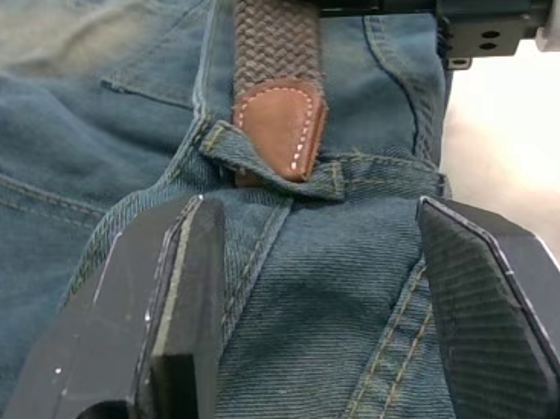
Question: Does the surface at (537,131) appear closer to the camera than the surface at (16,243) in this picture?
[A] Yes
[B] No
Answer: B

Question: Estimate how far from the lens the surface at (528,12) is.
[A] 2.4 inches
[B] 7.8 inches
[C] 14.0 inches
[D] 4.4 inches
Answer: B

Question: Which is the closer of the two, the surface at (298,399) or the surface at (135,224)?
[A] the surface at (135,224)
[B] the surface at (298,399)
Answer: A

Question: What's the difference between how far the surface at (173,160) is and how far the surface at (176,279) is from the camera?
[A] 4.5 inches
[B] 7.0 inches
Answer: B

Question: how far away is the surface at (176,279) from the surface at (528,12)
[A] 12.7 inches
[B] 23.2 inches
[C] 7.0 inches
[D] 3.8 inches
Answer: C

